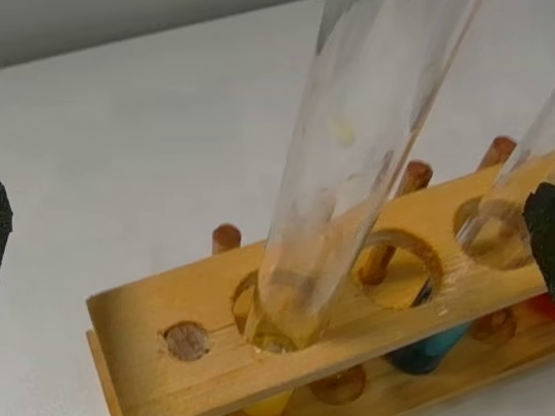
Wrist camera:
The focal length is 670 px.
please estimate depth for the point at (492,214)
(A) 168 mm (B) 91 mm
(A)

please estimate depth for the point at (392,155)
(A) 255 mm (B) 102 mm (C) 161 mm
(B)

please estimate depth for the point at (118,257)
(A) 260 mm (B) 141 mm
(A)

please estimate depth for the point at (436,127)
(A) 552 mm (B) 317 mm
(B)

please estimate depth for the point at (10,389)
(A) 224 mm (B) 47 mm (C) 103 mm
(A)

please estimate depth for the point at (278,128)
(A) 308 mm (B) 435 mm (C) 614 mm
(A)

